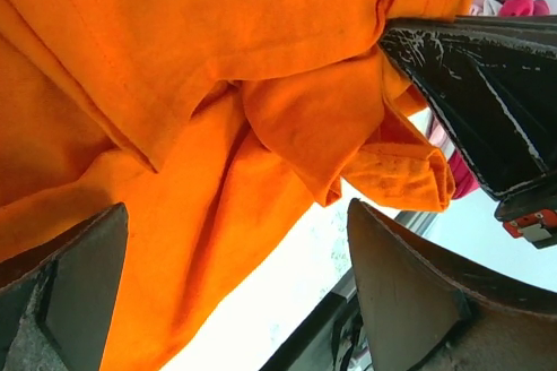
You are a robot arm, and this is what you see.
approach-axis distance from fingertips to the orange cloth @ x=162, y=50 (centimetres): 3.5
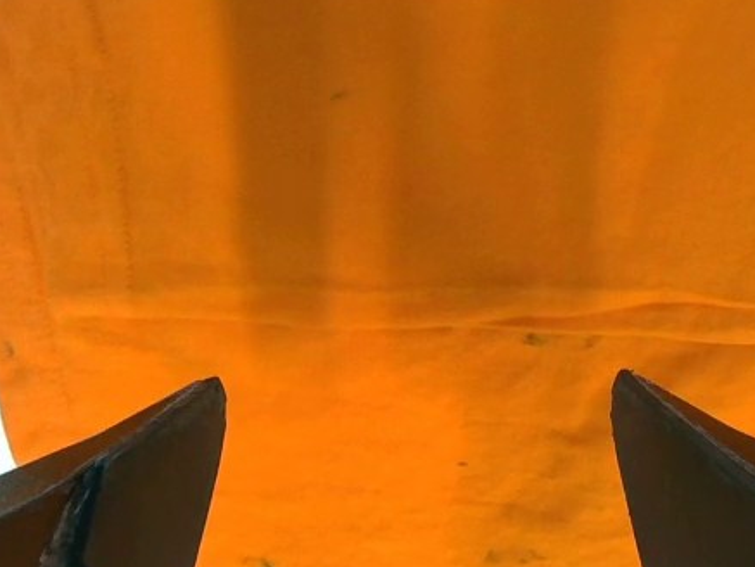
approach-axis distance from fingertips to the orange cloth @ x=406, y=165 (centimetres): 4.6
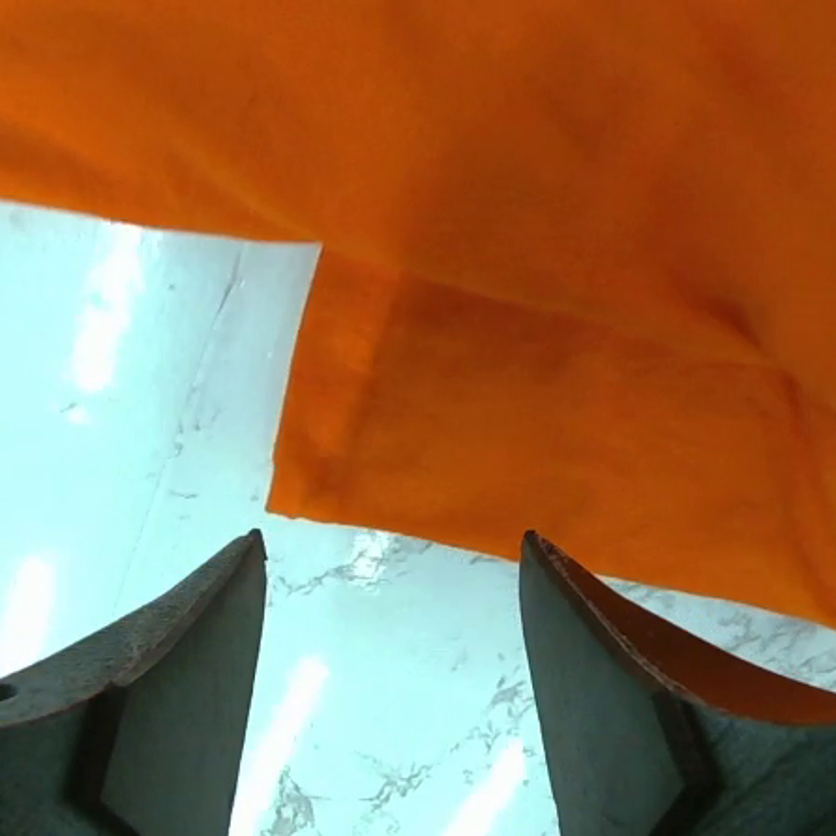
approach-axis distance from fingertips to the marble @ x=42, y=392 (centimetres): 4.7
